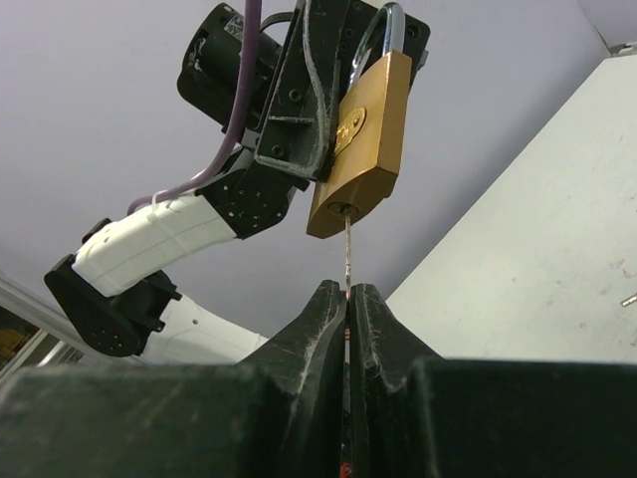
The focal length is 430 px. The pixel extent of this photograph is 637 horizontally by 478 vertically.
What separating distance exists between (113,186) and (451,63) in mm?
618

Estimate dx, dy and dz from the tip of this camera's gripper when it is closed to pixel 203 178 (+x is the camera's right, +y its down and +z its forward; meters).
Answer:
(-0.104, -0.068, 0.216)

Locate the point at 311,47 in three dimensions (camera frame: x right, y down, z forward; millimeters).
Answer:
(-3, -92, 208)

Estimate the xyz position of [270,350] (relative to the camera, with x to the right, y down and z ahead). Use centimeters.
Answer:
(-1.0, 2.2, 8.8)

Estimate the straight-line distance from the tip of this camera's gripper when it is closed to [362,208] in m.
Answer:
0.031

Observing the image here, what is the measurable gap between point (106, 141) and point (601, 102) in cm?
82.1

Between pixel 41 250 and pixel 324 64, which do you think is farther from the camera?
pixel 41 250

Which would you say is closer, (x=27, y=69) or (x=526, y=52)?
(x=27, y=69)

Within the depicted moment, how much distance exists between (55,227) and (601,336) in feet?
2.598

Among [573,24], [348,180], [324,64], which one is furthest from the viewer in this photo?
[573,24]

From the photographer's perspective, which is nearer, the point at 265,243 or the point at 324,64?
the point at 324,64

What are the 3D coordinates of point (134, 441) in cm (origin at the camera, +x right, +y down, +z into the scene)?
(-1.3, 1.4, 3.2)

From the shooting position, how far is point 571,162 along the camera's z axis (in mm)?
657

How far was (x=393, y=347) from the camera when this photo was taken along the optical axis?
87 millimetres

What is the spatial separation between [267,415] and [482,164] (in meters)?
0.867

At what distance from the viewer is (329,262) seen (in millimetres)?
828

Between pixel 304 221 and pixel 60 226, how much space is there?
396 mm

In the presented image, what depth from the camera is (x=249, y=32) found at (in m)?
0.266

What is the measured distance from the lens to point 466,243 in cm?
74.0

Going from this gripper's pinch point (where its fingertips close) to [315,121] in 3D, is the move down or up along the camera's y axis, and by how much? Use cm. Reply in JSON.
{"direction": "up", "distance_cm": 7.4}

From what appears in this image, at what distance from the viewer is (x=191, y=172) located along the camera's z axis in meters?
0.738

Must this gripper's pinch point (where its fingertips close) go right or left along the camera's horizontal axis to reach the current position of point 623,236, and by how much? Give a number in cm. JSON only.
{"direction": "right", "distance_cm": 36.3}

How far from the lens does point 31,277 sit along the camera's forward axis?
0.744 m

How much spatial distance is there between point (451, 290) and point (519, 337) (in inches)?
6.96

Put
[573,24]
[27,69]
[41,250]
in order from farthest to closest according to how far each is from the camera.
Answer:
1. [573,24]
2. [41,250]
3. [27,69]

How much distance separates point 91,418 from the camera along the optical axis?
33 mm

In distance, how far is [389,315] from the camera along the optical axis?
4.29 inches
